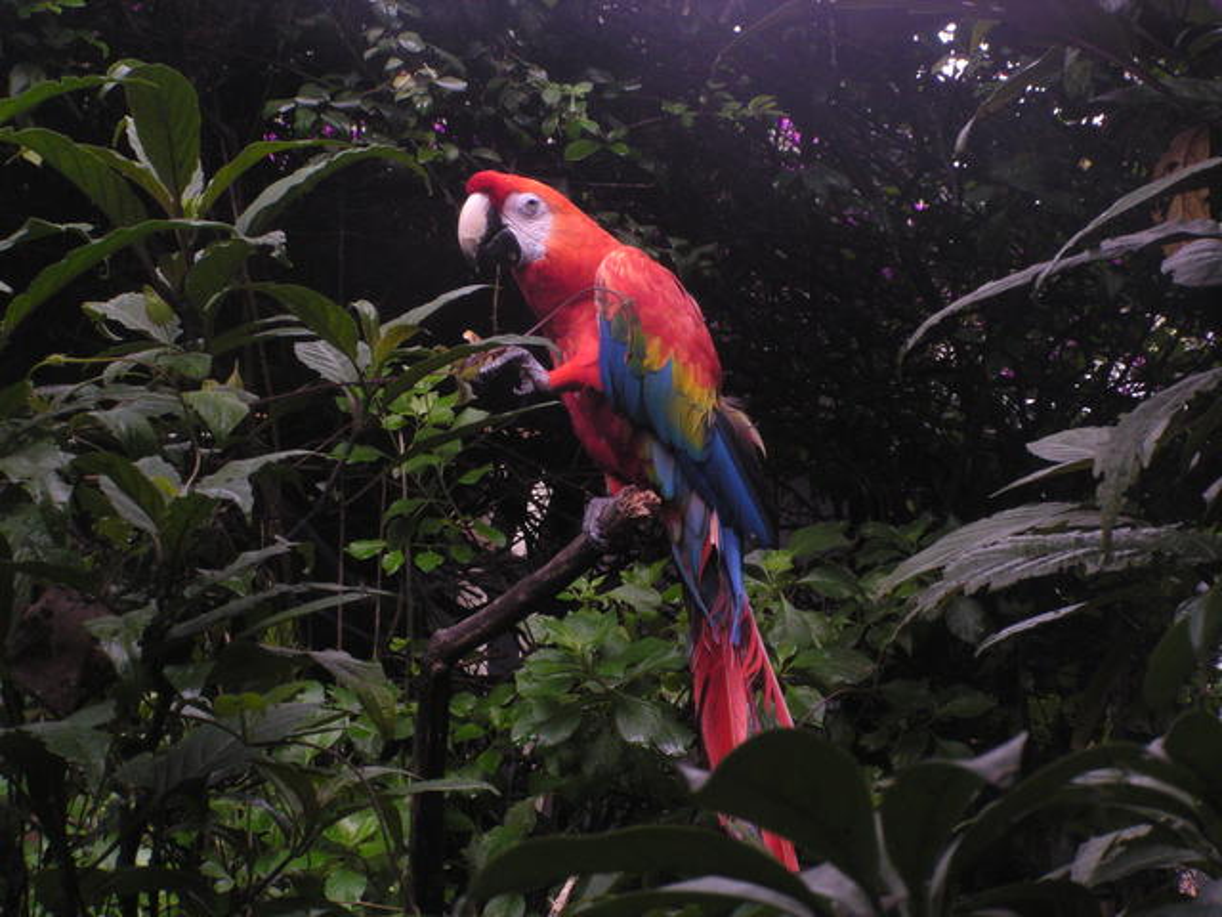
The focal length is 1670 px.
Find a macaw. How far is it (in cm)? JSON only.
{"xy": [642, 425], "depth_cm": 179.3}
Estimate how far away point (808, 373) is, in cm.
227.1
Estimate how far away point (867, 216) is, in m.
2.234
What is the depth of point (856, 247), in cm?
225.1
